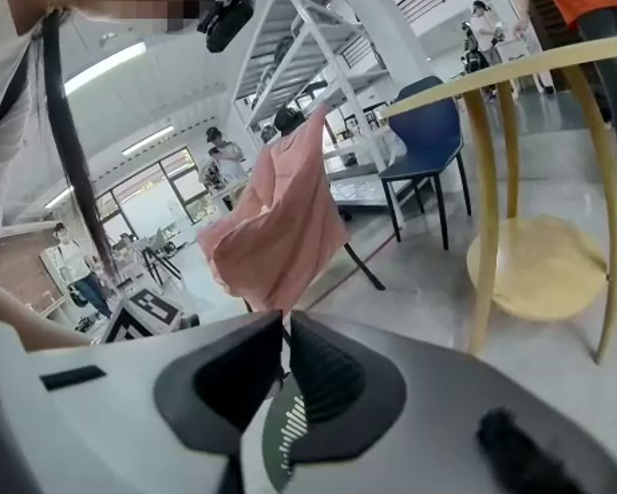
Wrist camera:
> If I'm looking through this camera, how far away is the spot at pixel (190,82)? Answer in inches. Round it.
about 96 in
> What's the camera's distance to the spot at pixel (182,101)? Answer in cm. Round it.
about 278 cm
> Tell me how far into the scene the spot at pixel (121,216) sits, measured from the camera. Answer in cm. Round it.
about 353 cm
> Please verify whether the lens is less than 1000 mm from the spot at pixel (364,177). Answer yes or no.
no
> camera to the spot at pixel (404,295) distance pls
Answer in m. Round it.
about 0.88 m
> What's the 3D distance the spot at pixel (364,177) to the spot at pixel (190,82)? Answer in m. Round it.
about 3.44 m
